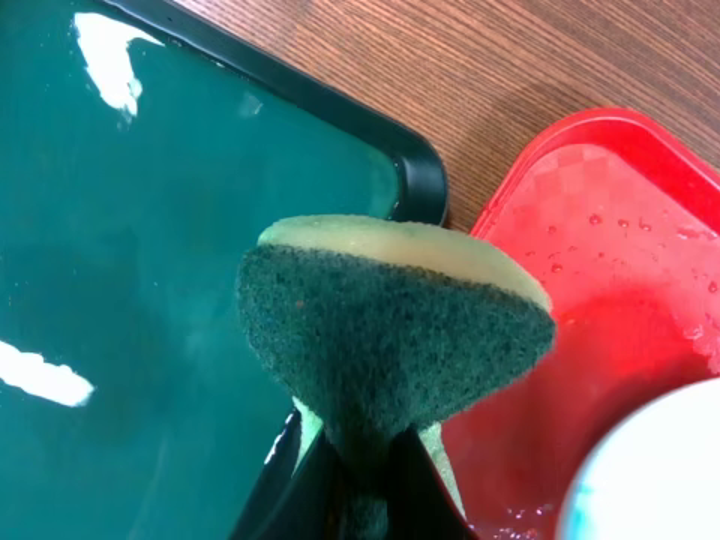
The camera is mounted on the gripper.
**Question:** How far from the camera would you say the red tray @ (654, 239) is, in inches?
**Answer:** Somewhere near 9.5in.

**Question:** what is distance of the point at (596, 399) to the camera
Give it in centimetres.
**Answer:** Maybe 26.2cm.

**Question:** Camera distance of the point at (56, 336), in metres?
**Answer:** Somewhere near 0.204m.

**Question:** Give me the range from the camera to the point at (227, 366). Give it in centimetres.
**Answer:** Its depth is about 22.0cm.

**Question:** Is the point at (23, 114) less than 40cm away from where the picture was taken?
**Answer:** Yes.

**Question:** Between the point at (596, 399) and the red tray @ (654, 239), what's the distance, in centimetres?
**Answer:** The distance is about 9.1cm.

